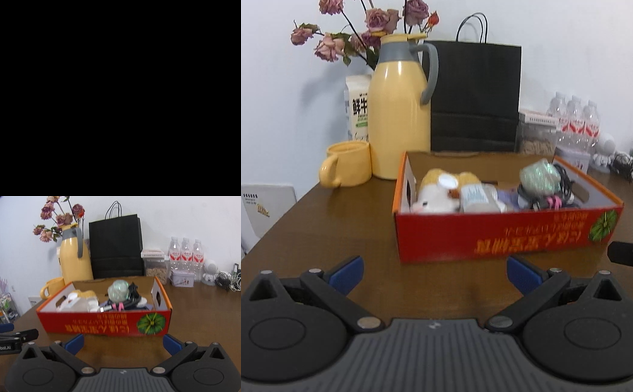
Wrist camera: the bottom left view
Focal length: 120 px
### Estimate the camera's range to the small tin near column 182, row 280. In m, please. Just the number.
0.483

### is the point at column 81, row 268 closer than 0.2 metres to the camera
no

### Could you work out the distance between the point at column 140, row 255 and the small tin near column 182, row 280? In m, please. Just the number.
0.217

